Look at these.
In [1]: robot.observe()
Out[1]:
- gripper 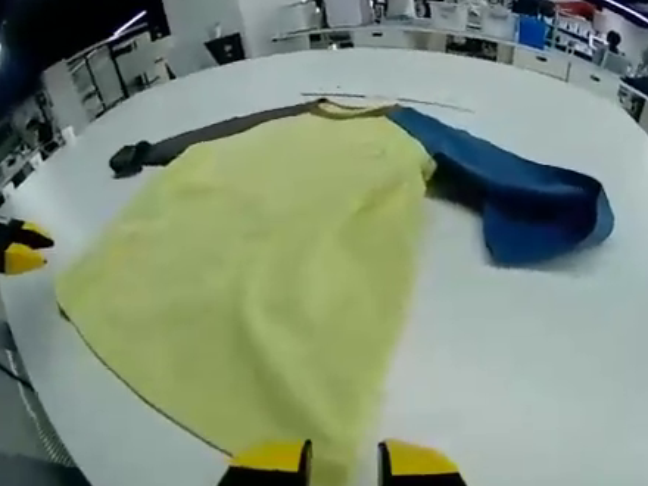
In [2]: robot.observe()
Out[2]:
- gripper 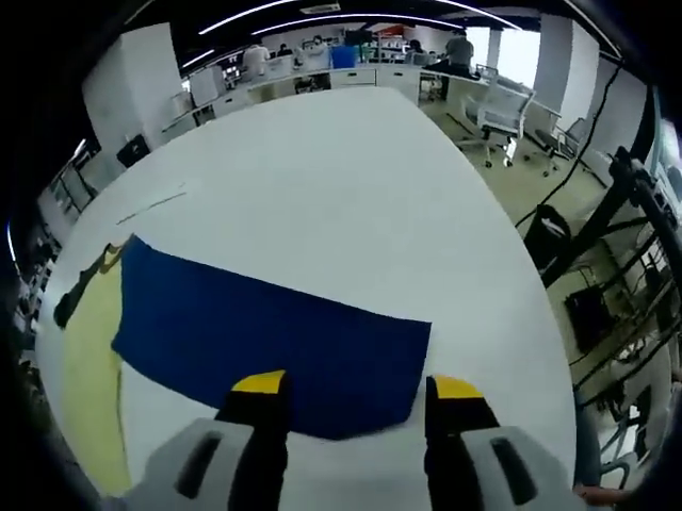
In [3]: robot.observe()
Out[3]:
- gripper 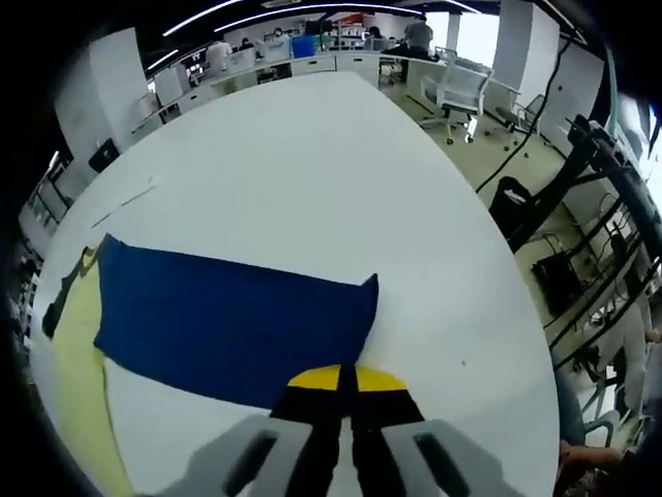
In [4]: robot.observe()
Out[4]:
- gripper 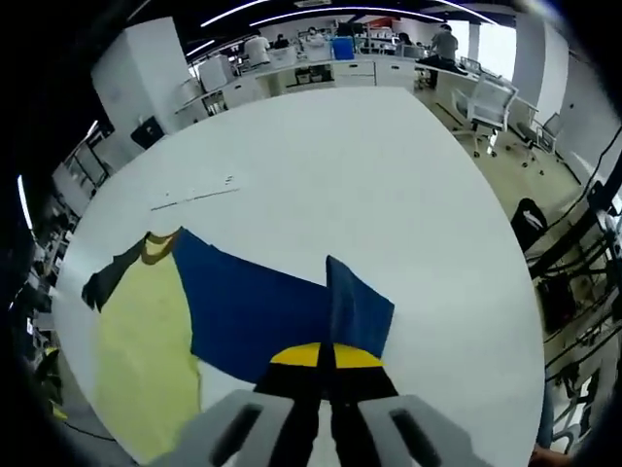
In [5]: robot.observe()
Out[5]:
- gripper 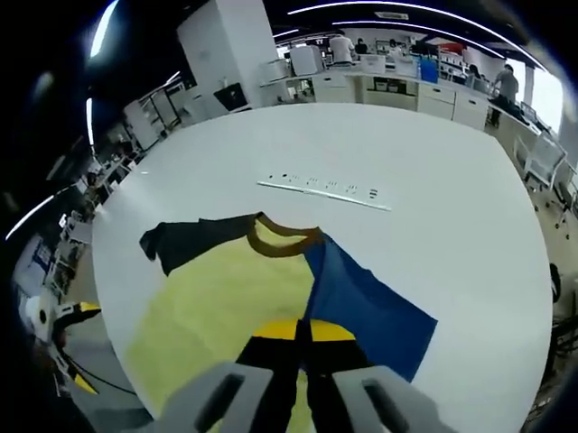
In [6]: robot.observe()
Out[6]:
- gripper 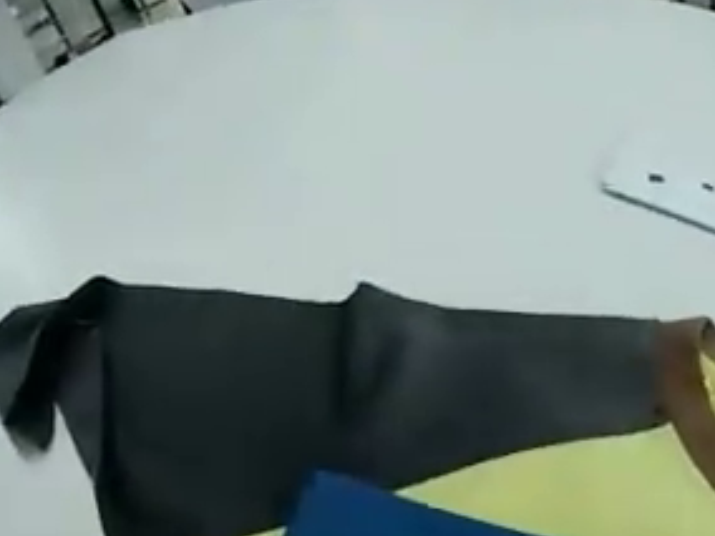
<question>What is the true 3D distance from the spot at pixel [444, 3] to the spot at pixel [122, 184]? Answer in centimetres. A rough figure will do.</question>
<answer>Around 53cm</answer>
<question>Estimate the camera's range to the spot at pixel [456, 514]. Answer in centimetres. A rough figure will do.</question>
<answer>Around 15cm</answer>
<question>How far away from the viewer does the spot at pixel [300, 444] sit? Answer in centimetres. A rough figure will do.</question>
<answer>Around 18cm</answer>
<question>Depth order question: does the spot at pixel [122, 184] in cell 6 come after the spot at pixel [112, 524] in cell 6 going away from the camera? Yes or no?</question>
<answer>Yes</answer>
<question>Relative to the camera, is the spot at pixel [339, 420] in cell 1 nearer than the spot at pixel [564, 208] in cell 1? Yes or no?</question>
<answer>Yes</answer>
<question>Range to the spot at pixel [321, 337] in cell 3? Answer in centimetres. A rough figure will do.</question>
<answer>Around 13cm</answer>
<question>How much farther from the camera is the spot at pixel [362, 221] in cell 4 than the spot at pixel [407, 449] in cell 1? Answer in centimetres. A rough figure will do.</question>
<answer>17cm</answer>
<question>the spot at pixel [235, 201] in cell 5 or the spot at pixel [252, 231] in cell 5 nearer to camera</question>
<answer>The spot at pixel [252, 231] in cell 5</answer>
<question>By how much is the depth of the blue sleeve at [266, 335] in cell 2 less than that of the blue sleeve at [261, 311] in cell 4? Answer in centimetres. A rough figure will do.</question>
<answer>6cm</answer>
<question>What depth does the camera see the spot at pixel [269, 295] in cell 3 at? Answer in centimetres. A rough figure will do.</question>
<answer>Around 14cm</answer>
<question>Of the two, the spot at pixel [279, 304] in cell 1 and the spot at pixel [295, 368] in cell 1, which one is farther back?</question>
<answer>The spot at pixel [279, 304] in cell 1</answer>
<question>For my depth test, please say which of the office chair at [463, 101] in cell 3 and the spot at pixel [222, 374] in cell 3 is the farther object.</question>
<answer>The office chair at [463, 101] in cell 3</answer>
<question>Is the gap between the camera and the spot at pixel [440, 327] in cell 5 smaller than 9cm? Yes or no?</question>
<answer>No</answer>
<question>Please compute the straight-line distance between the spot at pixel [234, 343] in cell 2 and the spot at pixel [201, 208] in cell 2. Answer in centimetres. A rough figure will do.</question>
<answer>Around 22cm</answer>
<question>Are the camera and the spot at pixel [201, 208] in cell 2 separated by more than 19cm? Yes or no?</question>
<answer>Yes</answer>
